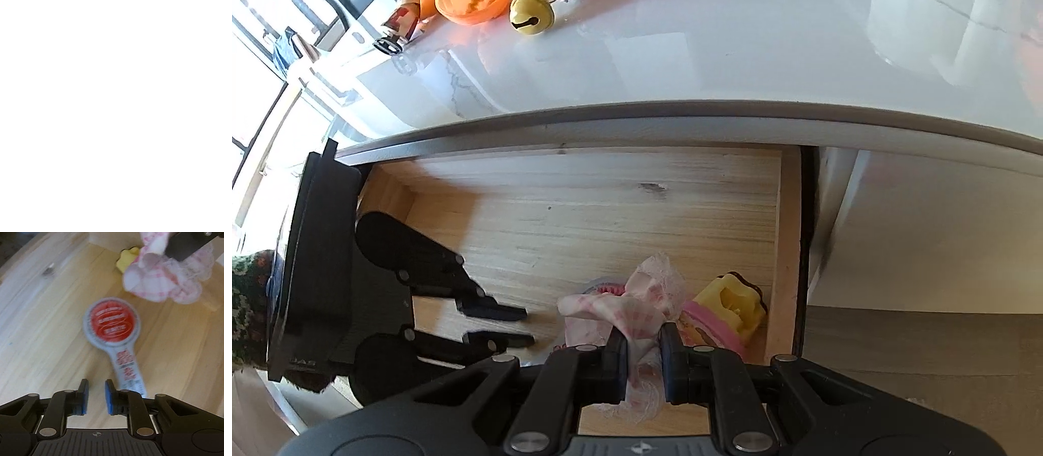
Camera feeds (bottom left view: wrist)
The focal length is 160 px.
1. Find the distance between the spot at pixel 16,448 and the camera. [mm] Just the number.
43
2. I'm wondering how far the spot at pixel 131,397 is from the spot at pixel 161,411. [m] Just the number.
0.022
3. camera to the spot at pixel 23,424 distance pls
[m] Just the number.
0.060
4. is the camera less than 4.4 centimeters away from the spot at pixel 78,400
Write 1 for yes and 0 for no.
0
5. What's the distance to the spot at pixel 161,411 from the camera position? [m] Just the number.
0.079
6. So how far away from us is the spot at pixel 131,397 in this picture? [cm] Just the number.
9.5
